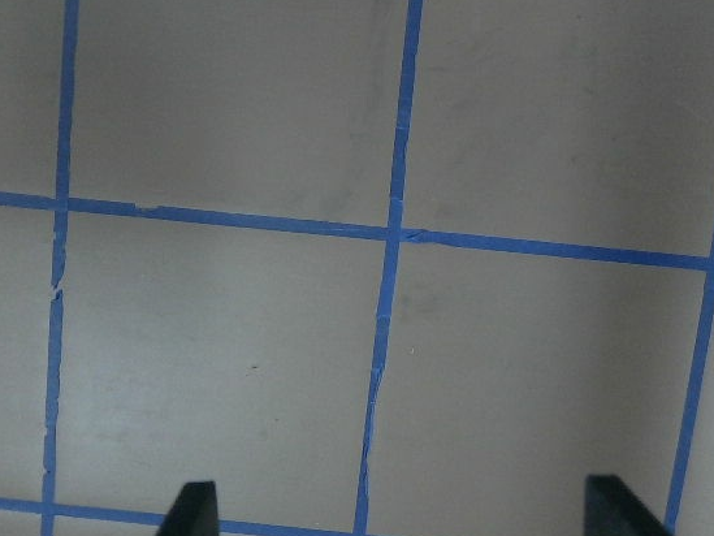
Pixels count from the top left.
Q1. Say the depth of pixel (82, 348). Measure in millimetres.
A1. roughly 453 millimetres

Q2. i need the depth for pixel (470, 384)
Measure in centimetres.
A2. roughly 45.6 centimetres

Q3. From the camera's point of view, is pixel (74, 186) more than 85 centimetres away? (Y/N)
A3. N

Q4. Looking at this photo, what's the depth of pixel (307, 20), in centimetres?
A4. roughly 42.9 centimetres

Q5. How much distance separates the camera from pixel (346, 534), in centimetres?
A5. roughly 46.9 centimetres

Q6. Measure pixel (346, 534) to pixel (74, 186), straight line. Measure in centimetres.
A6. roughly 33.4 centimetres

